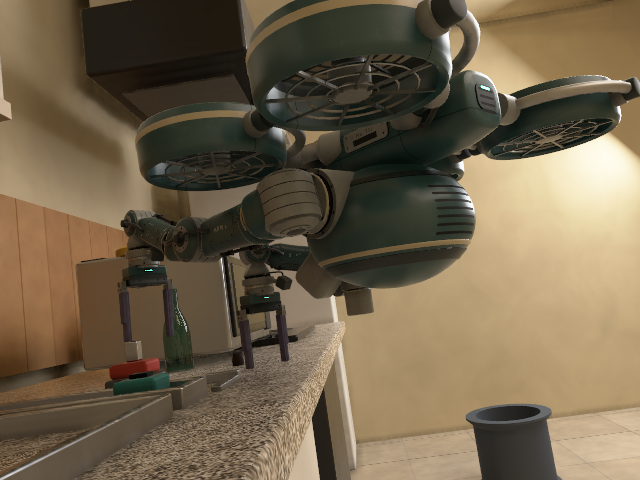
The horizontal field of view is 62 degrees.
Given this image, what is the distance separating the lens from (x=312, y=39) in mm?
527

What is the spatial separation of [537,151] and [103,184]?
2.42m

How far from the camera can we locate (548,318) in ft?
12.67

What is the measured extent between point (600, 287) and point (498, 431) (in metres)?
1.83

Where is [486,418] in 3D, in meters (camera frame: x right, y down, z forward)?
(0.894, 0.958, 2.867)

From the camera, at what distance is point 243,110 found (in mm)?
780

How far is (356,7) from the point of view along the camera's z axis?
0.52 meters

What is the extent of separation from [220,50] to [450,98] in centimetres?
135.4

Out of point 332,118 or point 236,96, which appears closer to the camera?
point 332,118

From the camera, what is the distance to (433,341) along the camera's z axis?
389.8 centimetres

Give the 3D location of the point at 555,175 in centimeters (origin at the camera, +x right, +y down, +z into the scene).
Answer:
(175.2, -48.0, 397.4)

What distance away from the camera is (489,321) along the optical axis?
3.89 m

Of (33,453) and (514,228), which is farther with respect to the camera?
(514,228)

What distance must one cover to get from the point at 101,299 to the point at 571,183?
3.54 meters

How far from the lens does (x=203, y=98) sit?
2.20 m

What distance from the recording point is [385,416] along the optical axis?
12.667 feet

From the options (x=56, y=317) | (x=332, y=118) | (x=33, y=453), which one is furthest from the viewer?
(x=56, y=317)

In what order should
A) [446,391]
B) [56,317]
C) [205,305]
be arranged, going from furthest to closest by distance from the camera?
[446,391] > [56,317] > [205,305]

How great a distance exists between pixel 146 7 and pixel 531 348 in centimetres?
330.1

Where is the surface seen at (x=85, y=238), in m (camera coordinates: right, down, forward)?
(-1.073, -0.007, 2.445)

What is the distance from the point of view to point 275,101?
61.8 cm

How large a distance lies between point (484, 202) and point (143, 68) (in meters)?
2.79

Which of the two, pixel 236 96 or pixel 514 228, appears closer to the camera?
pixel 236 96
